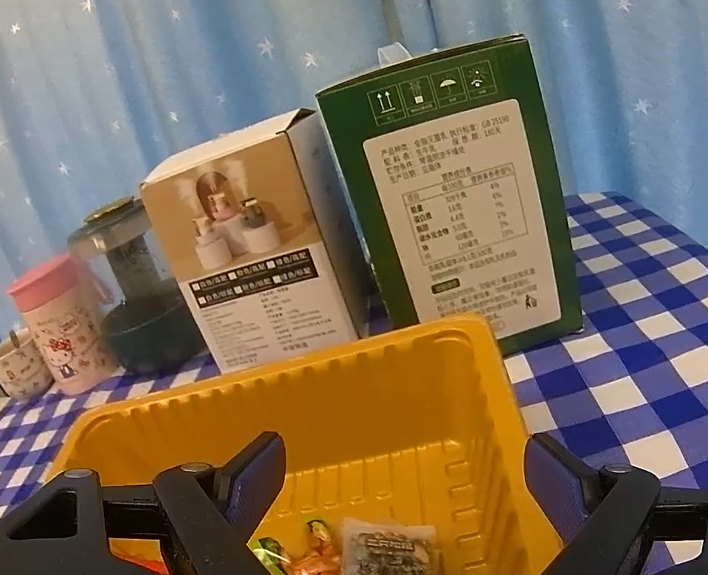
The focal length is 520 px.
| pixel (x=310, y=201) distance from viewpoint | 38.9 cm |
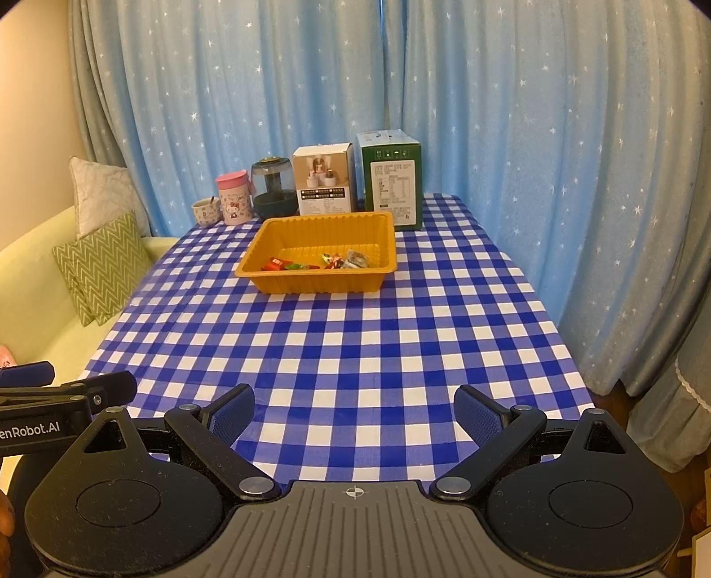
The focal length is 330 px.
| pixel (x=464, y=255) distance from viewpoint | 65.3 cm |
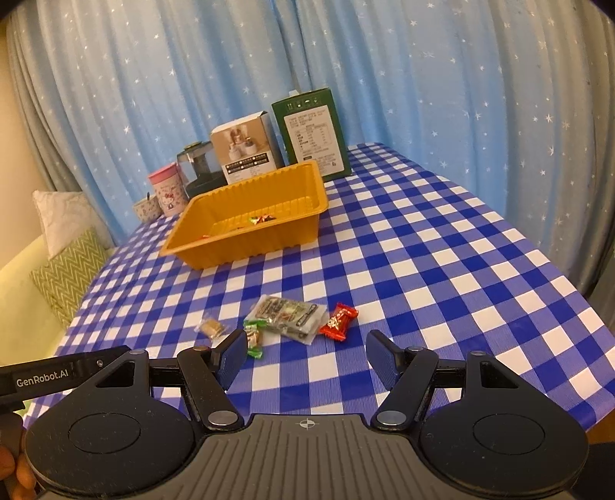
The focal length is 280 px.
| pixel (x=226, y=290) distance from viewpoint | 39.6 cm |
